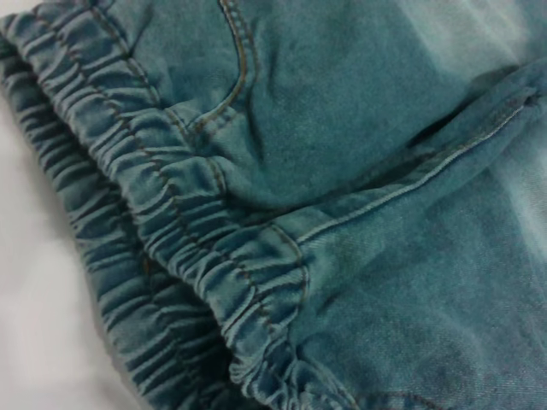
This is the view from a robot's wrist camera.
1. distance from the spot at <136, 256> to the ruffled waist at <162, 222>? Give it in metres.
0.017
2. how far away is the ruffled waist at <162, 222> from the camera in this shot
Give it in metres.
0.200
3. How far is the spot at <541, 27> from me, looking through this camera? Give it in metres.
0.445
4. How far is the spot at <289, 143> from where the picture was taken? Give it in metres.
0.248
5. Find the depth of the spot at <117, 195>. Give it in metres.
0.202
